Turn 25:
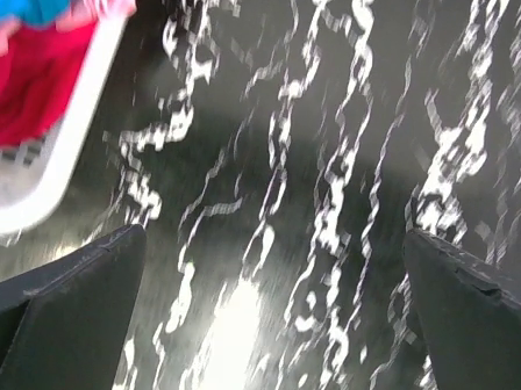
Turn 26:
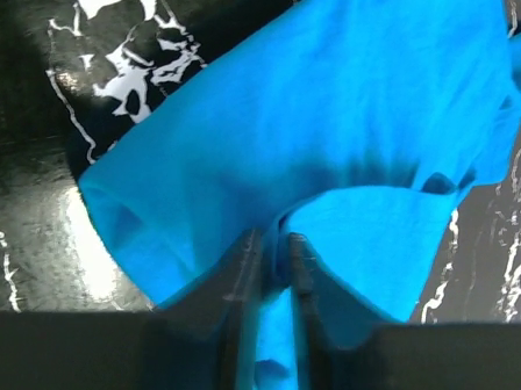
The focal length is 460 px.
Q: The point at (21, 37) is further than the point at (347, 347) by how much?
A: 11.0 cm
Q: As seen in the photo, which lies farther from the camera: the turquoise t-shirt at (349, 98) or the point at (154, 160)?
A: The turquoise t-shirt at (349, 98)
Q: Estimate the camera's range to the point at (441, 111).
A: 22.7 cm
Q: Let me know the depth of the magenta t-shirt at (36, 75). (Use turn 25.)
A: 31.1 cm
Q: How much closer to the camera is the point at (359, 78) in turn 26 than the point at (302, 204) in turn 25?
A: 21.0 cm
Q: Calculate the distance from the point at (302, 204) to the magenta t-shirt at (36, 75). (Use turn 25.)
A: 22.9 cm
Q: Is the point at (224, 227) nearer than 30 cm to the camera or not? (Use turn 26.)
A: Yes
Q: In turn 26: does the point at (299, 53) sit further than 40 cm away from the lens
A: No
